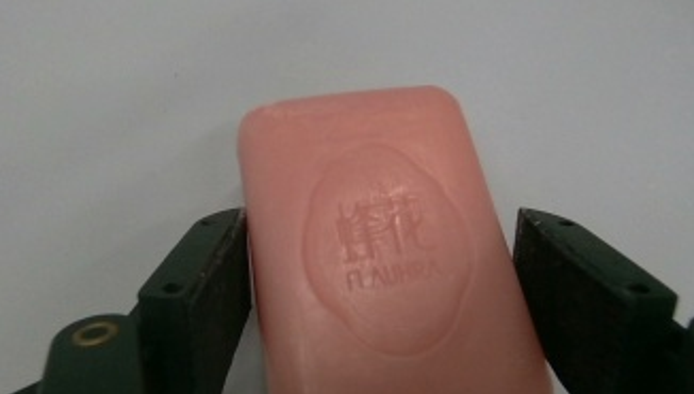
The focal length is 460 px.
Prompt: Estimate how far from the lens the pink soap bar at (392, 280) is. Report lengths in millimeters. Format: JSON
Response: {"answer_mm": 78}

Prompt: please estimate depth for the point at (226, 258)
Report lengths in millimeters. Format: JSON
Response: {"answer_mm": 80}

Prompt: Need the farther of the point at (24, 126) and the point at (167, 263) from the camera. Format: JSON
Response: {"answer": "point at (24, 126)"}

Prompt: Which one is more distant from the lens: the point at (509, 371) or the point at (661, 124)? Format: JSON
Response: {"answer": "point at (661, 124)"}

